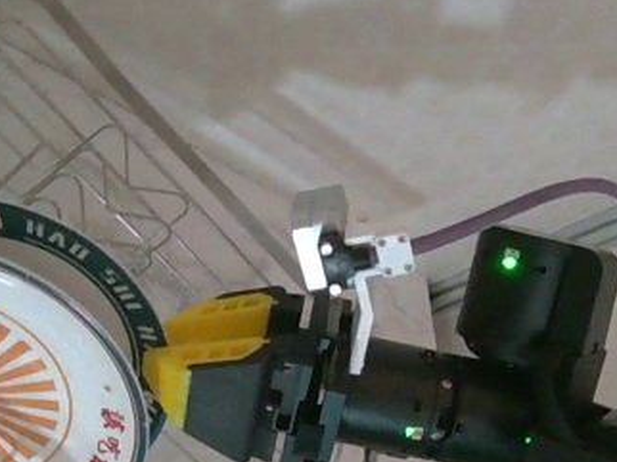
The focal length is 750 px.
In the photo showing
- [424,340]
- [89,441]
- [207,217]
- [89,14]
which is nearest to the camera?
[89,441]

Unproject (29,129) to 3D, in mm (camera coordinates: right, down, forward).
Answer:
(-209, -75, 581)

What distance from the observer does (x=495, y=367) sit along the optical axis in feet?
1.14

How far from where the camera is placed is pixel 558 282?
1.100 feet

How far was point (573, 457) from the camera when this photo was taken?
0.31m

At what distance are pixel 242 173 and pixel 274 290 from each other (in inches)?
14.69

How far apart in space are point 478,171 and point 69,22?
42.2cm

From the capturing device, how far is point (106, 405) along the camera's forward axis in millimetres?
353

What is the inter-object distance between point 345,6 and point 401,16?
0.04m

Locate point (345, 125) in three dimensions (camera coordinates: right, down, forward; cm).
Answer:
(3.6, -9.7, 71.0)

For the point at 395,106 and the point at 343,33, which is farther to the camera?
the point at 395,106

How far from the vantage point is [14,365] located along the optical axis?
1.146ft

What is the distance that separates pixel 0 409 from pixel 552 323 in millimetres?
264

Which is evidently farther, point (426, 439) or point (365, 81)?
point (365, 81)

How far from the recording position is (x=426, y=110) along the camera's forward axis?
69.6 centimetres

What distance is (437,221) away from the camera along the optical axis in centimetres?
87.1

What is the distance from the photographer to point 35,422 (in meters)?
0.36

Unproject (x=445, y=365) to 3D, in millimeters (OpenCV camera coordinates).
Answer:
(65, 64, 349)

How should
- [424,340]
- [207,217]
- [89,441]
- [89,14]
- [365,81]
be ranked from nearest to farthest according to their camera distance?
[89,441] → [89,14] → [365,81] → [207,217] → [424,340]

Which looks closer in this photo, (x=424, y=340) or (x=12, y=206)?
(x=12, y=206)

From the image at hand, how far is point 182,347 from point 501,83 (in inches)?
16.89

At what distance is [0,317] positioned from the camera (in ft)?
1.11

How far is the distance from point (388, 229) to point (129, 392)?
22.06 inches
